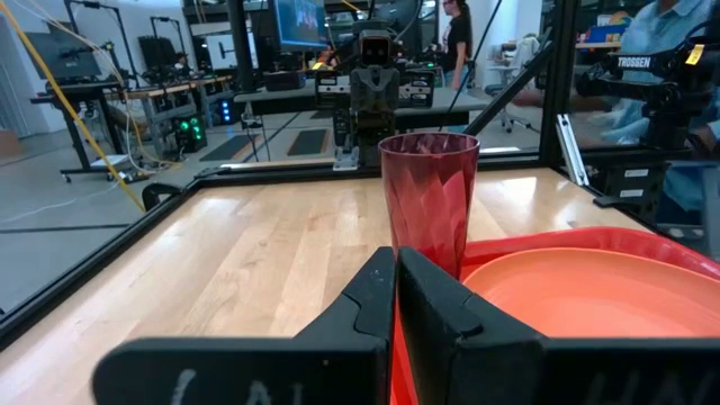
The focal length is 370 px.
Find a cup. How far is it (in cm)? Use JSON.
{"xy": [428, 196], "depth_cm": 29.9}
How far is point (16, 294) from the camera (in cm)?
212.5
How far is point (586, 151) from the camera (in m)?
0.754
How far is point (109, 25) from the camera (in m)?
4.600
